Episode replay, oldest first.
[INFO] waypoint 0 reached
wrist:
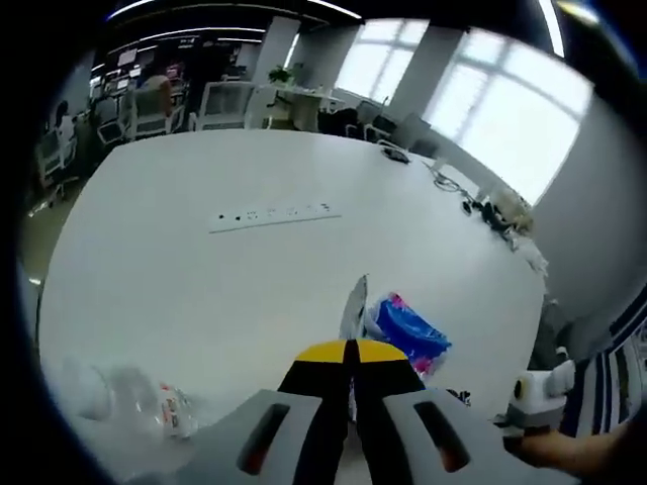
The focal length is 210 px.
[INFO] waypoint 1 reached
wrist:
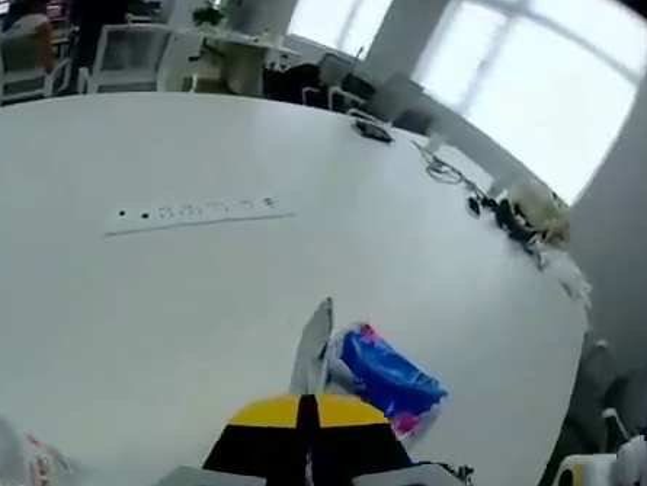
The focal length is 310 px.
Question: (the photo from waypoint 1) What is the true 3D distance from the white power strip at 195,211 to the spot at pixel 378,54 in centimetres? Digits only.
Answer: 301.4

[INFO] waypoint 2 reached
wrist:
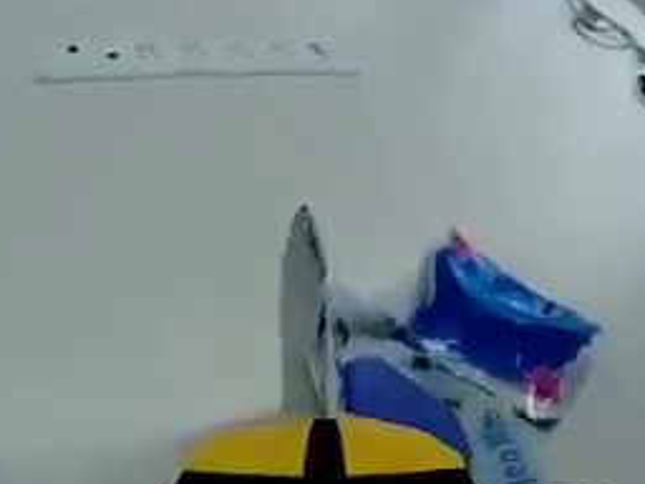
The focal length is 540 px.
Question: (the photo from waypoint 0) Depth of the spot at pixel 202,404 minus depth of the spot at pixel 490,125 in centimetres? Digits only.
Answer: -146.0

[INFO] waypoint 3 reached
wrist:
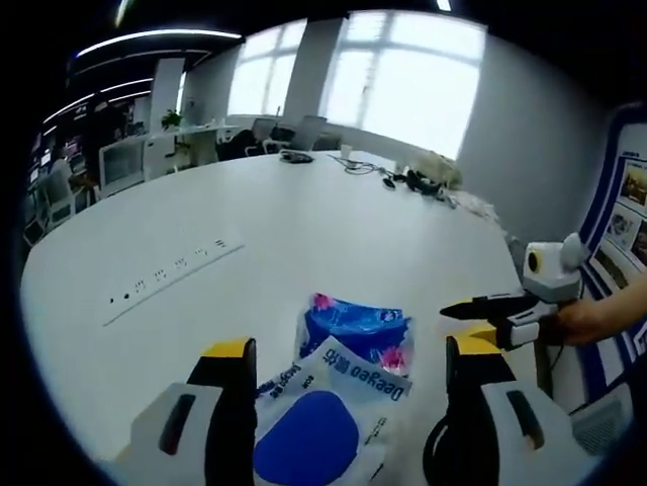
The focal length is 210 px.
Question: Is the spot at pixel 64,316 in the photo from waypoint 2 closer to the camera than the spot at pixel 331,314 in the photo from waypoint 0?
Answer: yes

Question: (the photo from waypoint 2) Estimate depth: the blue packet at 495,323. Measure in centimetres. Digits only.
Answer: 31.4

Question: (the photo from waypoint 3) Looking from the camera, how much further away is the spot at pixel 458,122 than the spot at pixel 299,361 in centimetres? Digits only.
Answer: 141.8

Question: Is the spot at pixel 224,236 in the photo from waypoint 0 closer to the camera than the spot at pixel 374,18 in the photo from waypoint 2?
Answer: yes

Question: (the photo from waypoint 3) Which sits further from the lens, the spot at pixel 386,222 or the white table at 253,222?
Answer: spot at pixel 386,222

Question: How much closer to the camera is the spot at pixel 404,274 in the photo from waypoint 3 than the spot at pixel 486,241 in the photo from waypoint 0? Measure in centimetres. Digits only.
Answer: 32.8

